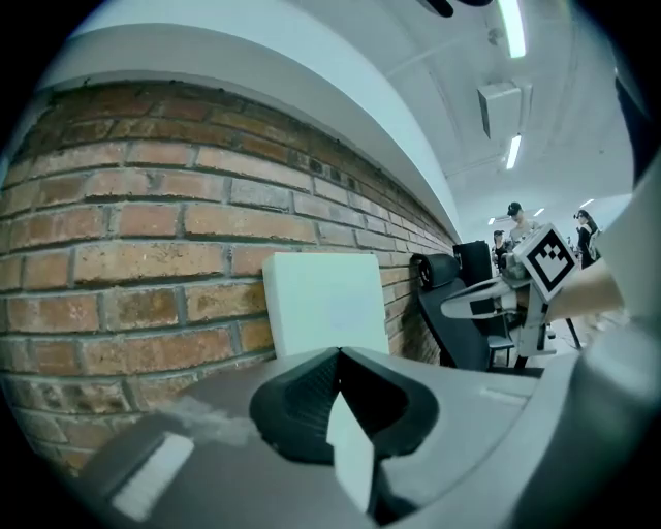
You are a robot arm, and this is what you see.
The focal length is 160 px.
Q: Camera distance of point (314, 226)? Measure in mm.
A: 320 mm.
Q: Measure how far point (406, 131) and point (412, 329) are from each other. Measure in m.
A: 0.920 m.
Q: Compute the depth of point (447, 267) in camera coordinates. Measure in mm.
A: 631 mm.
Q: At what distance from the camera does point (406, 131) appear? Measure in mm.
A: 566 mm.
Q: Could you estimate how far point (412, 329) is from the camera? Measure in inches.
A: 23.7 in.
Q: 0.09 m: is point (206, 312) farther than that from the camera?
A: Yes.
